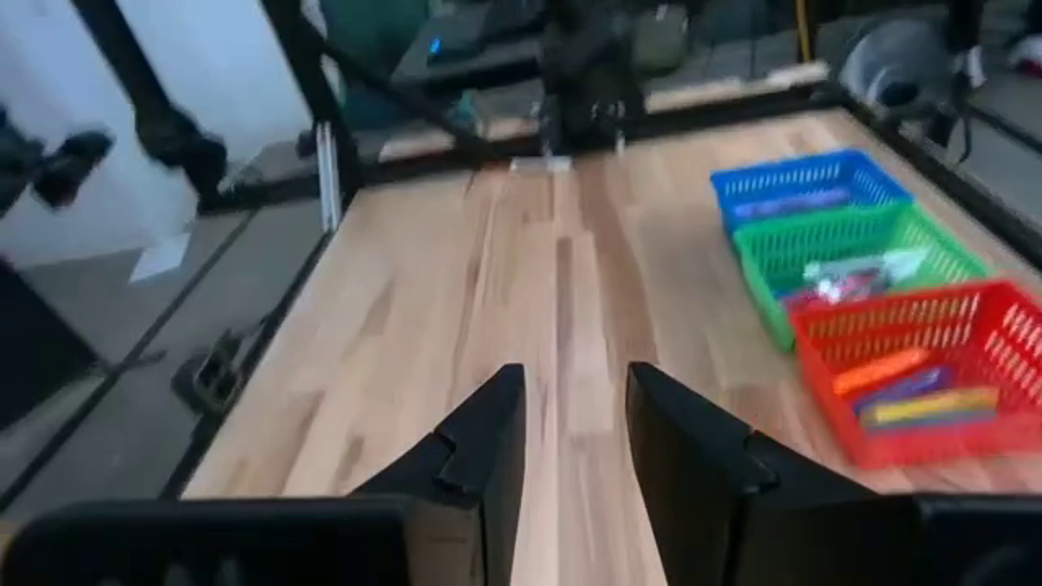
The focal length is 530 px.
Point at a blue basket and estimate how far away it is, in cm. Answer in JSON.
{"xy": [840, 170], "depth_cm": 54.6}
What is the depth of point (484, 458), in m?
0.067
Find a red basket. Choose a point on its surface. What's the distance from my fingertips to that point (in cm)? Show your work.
Where the fingertips would meet: pixel (583, 386), depth ~ 10.9 cm
Red basket: pixel (974, 319), depth ~ 37.9 cm
Forward = object depth - fingertip depth = 37.9 - 10.9 = 27.0 cm
Right of the fingertips ~ 30.9 cm
Down from the fingertips ~ -0.1 cm
Distance = sqrt(forward**2 + right**2 + down**2) = sqrt(27.0**2 + 30.9**2 + (-0.1)**2) = 41.0 cm
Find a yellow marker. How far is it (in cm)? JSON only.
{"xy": [974, 397], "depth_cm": 35.3}
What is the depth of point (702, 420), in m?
0.078
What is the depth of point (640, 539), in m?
0.338
